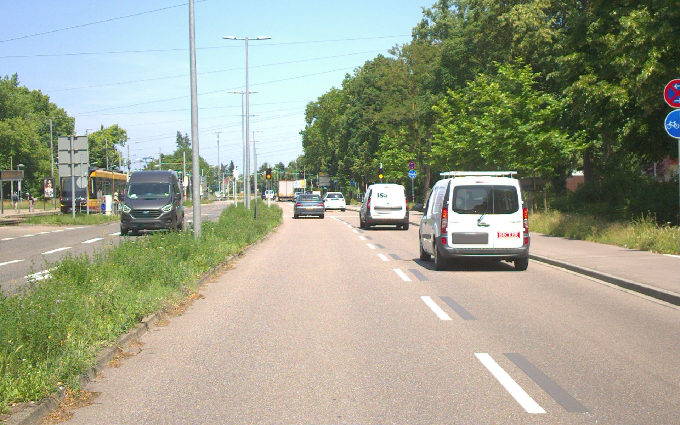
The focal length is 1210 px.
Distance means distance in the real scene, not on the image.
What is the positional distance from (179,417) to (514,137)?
1431 inches

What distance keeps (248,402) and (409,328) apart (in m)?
4.85

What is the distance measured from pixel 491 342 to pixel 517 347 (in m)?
0.46

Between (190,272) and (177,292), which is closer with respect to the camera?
(177,292)

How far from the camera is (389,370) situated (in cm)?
1029

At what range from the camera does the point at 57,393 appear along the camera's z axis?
8.26 meters

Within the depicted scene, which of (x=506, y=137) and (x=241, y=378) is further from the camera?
(x=506, y=137)

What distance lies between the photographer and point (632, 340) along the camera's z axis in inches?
488

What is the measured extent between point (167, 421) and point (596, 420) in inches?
111

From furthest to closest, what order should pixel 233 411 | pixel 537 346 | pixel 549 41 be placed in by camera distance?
1. pixel 549 41
2. pixel 537 346
3. pixel 233 411

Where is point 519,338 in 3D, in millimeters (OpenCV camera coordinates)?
(1868, 1333, 12495)

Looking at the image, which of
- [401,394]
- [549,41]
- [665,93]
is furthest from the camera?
[549,41]

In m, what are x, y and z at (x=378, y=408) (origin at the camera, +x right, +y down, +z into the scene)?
(0.28, 1.39, 8.45)

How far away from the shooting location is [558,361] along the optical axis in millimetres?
10771

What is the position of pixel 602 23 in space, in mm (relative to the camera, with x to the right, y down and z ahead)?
(9855, -6834, 45212)

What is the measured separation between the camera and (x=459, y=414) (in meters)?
8.28

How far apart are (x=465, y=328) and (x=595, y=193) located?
131 ft

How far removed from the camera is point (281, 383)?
9.50 meters

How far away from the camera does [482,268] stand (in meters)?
23.0

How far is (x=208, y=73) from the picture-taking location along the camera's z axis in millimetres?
27025

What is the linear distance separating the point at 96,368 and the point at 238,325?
4105mm

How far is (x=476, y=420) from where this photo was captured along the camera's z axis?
8.00 metres

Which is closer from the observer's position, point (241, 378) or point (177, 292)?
point (241, 378)
